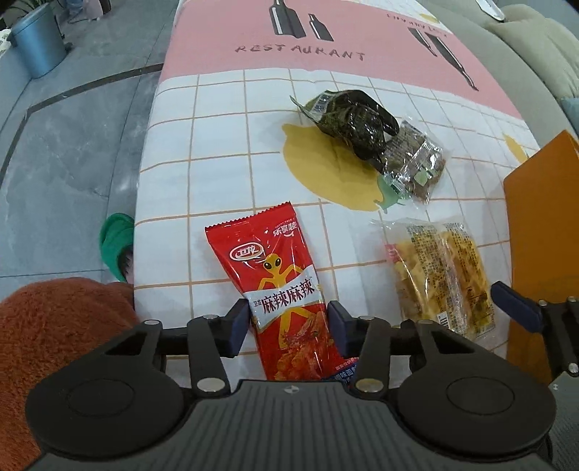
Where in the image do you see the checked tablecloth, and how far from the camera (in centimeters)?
(217, 145), 20.8 centimeters

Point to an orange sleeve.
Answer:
(54, 326)

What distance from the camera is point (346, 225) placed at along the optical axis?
7.82 inches

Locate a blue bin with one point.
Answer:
[36, 40]

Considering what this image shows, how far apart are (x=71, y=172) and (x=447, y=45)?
1.03m

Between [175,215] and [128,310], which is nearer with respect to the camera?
[128,310]

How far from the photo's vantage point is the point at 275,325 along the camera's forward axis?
0.15m

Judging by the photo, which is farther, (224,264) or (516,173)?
(516,173)

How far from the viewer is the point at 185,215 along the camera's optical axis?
186 millimetres

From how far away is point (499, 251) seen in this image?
0.22m

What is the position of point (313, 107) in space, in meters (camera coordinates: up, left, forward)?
(0.126, -0.021, 0.230)

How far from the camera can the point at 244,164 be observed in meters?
0.20

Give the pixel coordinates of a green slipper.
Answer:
(116, 246)

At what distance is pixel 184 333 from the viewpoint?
0.09 metres

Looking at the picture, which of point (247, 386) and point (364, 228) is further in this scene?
point (364, 228)

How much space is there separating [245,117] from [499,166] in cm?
31.0

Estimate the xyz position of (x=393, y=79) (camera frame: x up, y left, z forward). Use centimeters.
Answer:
(20.4, -12.9, 27.8)

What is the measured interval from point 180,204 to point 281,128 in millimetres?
107

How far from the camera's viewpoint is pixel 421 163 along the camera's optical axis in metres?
0.21

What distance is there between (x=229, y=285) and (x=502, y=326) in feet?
0.81

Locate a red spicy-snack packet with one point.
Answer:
[282,290]

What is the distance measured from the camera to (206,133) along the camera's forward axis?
0.21 metres
